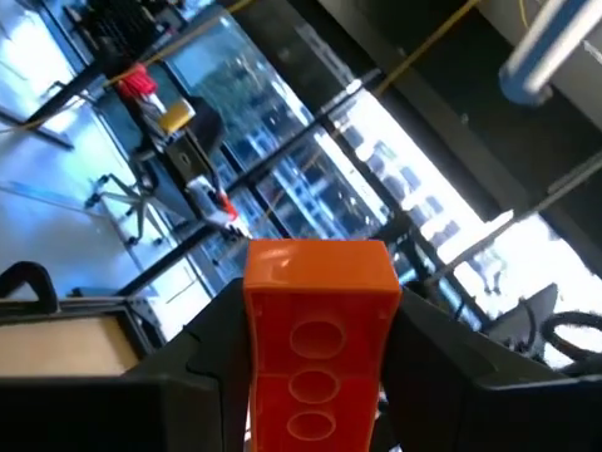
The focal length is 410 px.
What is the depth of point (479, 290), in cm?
318.6
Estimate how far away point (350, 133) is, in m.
3.51
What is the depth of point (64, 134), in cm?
307.5
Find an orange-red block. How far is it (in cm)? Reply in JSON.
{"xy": [320, 284], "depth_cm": 8.2}
